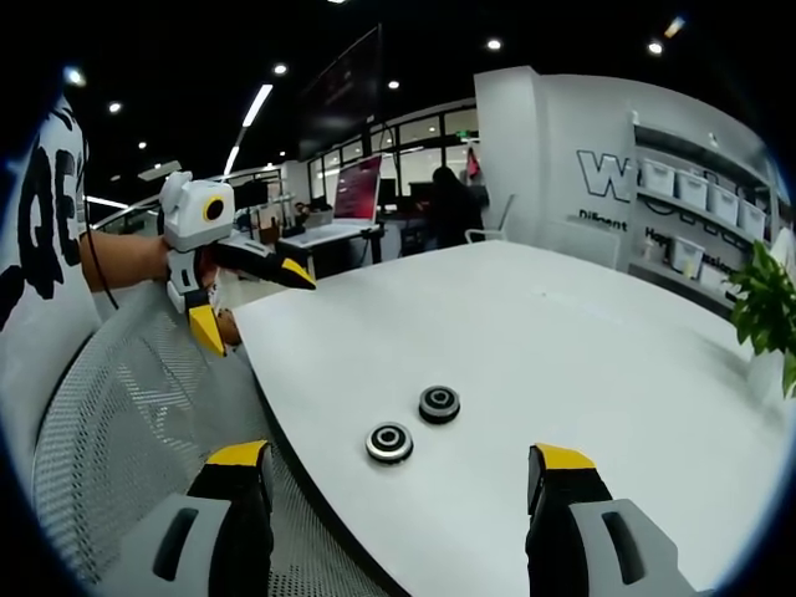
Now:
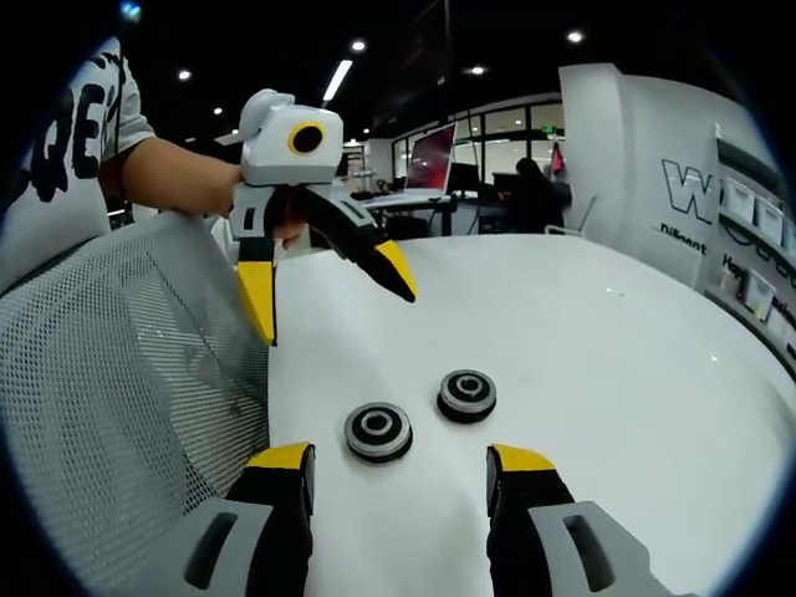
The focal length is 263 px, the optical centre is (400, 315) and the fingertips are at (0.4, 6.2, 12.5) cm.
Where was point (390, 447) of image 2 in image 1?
[401, 451]
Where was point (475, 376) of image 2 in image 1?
[442, 389]
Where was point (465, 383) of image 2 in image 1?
[437, 396]
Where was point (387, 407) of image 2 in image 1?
[390, 424]
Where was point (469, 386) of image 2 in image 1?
[440, 397]
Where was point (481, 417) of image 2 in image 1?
[452, 417]
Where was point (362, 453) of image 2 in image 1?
[381, 458]
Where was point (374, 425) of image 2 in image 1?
[387, 438]
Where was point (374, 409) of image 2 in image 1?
[384, 427]
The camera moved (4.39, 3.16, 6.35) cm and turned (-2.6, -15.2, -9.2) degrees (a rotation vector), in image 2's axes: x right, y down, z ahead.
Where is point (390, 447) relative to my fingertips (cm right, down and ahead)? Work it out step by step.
Match in image 1: (401, 451)
Lens distortion: small
Without the rotation = (401, 451) rotated by (2.6, 15.2, 9.2) degrees = (450, 443)
Parallax in x = 450 - 390 = 60 px
Pixels from centre = 450 - 400 = 50 px
Depth = (focal length × move right - pixels from centre × move ahead) / parallax = (263 × 4.39 - 50 × 6.35) / 60 = (1154.57 - 317.5) / 60 = 837.07 / 60 = 14.0 cm
Right of the camera ≈ -0.6 cm
Down from the camera ≈ 7.7 cm
Offset = (right, down, depth) - fingertips = (-0.6, 7.7, 14.0) - (0.4, 6.2, 12.5) = (-1.0, 1.5, 1.5) cm
Is that point where the fingertips would close? maybe
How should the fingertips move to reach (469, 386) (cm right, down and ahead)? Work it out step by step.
Match in image 1: (440, 397)
Lens distortion: too large to triangulate
Depth by eye ≈ 18.3 cm
Right of the camera ≈ 5.0 cm
Down from the camera ≈ 5.2 cm
Offset = (right, down, depth) - fingertips = (5.0, 5.2, 18.3) - (0.4, 6.2, 12.5) = (4.6, -1.0, 5.8) cm
Is that point where the fingertips would close? no
